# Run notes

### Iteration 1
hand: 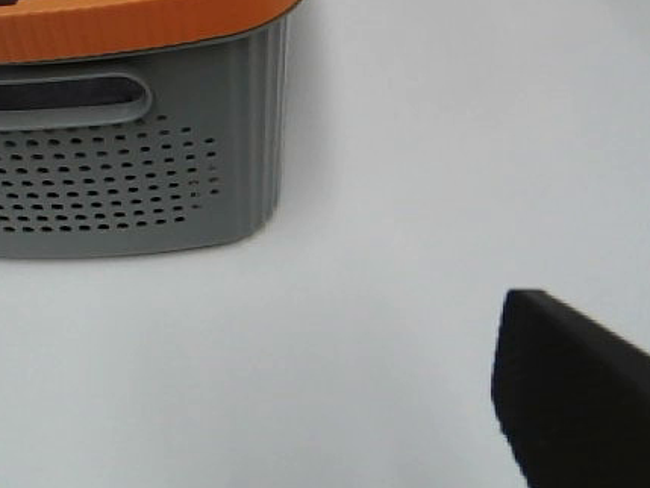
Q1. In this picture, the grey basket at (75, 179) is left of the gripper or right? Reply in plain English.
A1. Easy: left.


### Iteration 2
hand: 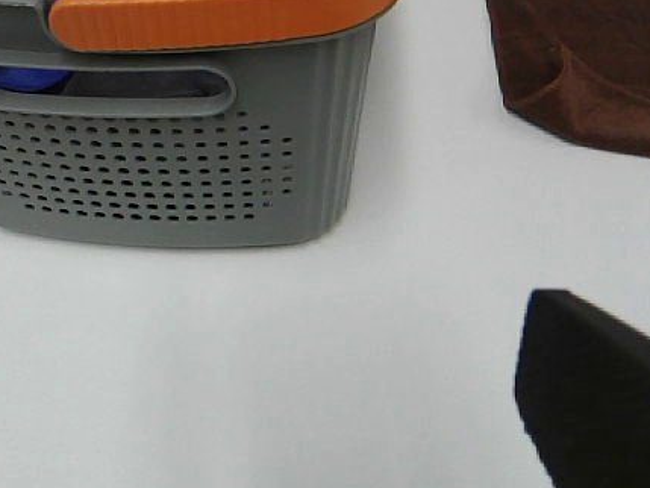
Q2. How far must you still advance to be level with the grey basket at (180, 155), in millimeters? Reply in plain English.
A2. Still 239 millimetres.

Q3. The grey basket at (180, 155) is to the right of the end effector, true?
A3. No

